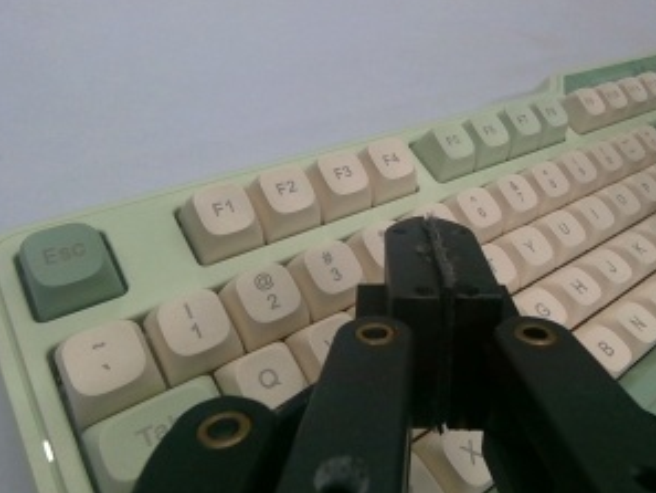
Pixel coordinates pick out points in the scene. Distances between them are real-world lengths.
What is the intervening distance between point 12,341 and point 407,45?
0.810 ft

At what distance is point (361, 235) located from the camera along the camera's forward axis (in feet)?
0.444

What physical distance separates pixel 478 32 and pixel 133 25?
207mm

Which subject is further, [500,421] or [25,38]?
[25,38]

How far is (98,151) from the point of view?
0.614 feet

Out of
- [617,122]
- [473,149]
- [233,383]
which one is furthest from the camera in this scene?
[617,122]

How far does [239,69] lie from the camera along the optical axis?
0.769 ft

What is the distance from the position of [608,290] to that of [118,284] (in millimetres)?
144

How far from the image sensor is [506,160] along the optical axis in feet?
0.596

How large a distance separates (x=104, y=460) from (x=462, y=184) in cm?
13.1

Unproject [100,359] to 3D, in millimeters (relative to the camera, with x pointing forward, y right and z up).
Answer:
(103, -47, -23)

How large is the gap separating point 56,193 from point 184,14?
13.1 cm

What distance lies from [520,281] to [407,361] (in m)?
0.093

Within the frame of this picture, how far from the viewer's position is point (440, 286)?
0.257ft

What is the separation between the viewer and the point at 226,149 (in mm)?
200

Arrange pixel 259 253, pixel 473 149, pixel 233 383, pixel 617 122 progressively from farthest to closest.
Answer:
pixel 617 122
pixel 473 149
pixel 259 253
pixel 233 383

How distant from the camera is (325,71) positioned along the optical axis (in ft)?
0.810

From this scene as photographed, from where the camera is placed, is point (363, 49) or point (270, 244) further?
point (363, 49)

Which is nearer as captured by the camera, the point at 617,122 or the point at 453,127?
the point at 453,127

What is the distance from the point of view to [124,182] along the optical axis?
0.180m

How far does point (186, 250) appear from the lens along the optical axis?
0.429 feet

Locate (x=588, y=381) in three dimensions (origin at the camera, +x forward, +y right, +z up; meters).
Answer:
(0.059, 0.034, -0.017)

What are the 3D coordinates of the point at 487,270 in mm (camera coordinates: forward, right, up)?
(81, 28, -4)
